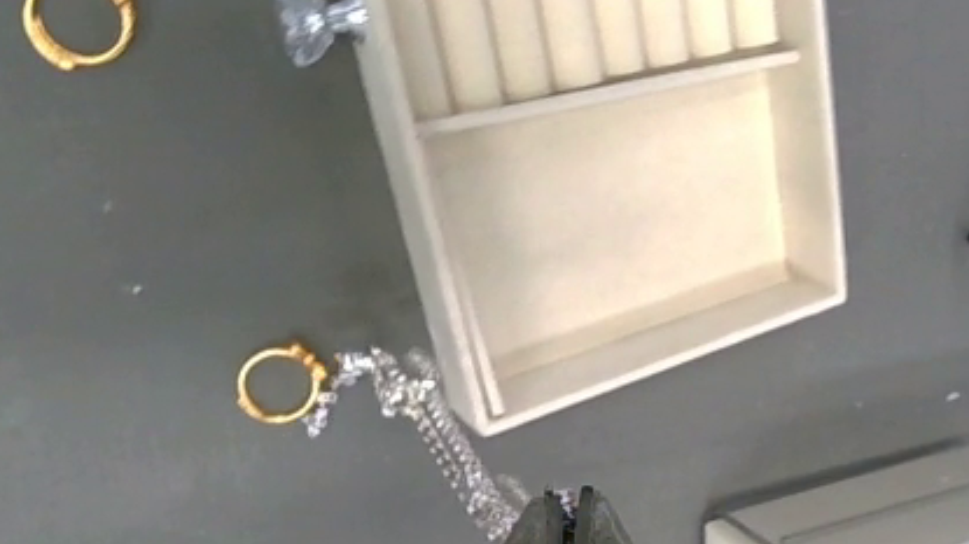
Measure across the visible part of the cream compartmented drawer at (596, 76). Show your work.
Actual size ≈ 13.5 cm
Edge pixels: (376, 132), (822, 19)
Size in pixels = sqrt((822 - 376)^2 + (132 - 19)^2) = 460 px
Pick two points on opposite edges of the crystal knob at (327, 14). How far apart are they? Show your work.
Actual size ≈ 2.1 cm
Edge pixels: (282, 30), (364, 3)
Size in pixels = sqrt((364 - 282)^2 + (30 - 3)^2) = 86 px
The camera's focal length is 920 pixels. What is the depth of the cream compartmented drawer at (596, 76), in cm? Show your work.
Distance from the camera = focal length * actual size / size in pixels = 920 * 13.5 / 460 = 27.0 cm
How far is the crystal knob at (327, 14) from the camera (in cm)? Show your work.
Distance from the camera = focal length * actual size / size in pixels = 920 * 2.1 / 86 = 22.5 cm
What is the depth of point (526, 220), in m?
0.271
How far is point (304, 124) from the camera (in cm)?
24.0
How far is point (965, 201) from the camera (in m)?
0.356
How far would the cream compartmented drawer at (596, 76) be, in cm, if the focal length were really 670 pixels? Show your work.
Distance from the camera = focal length * actual size / size in pixels = 670 * 13.5 / 460 = 19.7 cm
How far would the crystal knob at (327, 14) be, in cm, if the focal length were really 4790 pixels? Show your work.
Distance from the camera = focal length * actual size / size in pixels = 4790 * 2.1 / 86 = 117.0 cm
